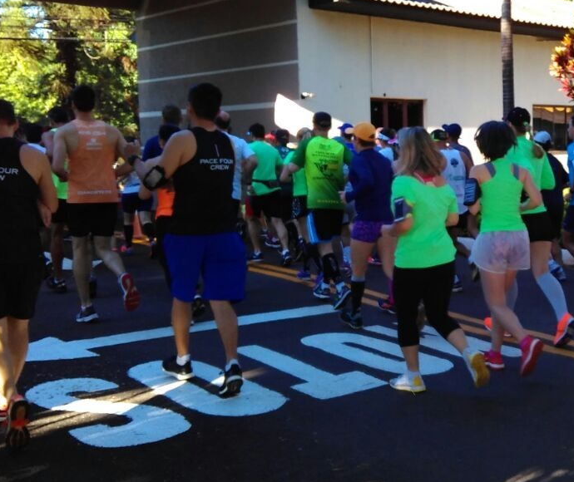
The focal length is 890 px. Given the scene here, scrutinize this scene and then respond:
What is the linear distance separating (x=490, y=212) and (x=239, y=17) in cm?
1246

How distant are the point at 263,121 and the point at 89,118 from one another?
9869 millimetres

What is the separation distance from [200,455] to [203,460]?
0.25 feet

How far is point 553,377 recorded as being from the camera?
241 inches

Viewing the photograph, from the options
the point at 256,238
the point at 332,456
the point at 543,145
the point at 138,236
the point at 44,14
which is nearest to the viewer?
the point at 332,456

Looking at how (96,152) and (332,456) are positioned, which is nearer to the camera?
(332,456)

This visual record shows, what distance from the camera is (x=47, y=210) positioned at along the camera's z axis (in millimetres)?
5147

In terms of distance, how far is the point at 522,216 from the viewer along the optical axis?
7.10m

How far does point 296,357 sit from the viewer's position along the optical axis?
21.9 ft

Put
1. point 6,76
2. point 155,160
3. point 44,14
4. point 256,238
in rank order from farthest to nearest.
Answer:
1. point 6,76
2. point 44,14
3. point 256,238
4. point 155,160

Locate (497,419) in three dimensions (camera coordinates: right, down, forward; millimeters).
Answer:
(1239, 1049, 5243)

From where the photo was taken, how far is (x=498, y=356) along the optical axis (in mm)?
6318

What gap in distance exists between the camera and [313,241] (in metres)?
8.70

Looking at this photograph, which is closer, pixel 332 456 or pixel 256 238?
pixel 332 456

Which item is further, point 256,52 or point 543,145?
point 256,52

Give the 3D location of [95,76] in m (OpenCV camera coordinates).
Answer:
(-7.86, -6.73, 36.55)

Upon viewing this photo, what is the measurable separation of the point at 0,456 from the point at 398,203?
108 inches

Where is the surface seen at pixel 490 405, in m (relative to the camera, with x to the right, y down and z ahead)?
(1.26, 1.02, 5.52)

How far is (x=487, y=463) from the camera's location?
4.54 meters

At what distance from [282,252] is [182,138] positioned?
19.7 feet

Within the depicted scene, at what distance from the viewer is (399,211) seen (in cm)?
556

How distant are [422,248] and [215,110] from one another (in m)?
1.57

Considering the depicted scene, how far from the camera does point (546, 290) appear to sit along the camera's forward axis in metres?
7.02
